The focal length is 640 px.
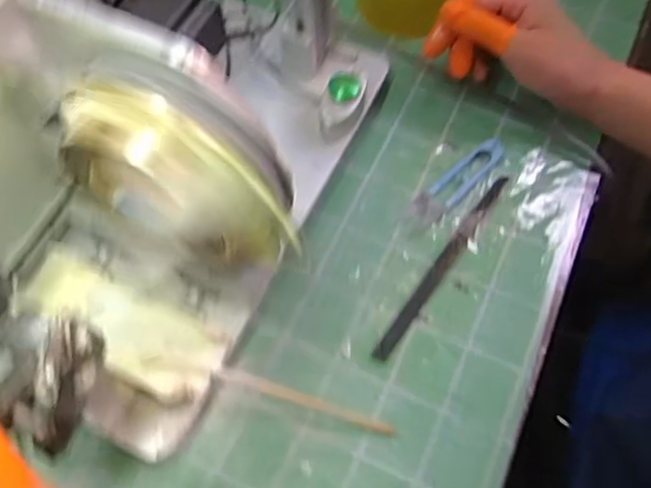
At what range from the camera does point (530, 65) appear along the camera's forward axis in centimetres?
47.7

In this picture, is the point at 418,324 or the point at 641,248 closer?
the point at 418,324

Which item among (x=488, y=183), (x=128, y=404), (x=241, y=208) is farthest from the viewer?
(x=488, y=183)

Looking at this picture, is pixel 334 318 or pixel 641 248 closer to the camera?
pixel 334 318

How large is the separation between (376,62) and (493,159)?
0.123 metres

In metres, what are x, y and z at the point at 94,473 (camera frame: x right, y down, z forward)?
(-0.144, 0.143, 0.400)

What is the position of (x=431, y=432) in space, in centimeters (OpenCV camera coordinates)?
(6.8, 12.1, 41.0)

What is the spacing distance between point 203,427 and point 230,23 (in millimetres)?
322

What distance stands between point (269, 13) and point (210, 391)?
1.034ft

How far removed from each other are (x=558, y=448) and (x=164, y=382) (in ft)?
0.994

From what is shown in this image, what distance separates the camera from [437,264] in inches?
18.21

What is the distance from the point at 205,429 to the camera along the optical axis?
405mm

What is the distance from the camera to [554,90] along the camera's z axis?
1.594 feet

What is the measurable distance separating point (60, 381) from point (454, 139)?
0.342 meters

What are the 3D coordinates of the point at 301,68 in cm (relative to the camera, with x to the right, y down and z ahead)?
(-1.9, -14.1, 51.5)

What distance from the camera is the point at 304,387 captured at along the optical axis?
0.425 metres

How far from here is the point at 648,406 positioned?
464 millimetres

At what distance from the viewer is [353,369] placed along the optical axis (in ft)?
1.398

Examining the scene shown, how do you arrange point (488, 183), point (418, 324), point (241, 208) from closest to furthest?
1. point (241, 208)
2. point (418, 324)
3. point (488, 183)

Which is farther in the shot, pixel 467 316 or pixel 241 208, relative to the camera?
pixel 467 316

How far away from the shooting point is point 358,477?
0.399m

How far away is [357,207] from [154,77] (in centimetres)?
23.2

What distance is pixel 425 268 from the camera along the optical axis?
462 millimetres
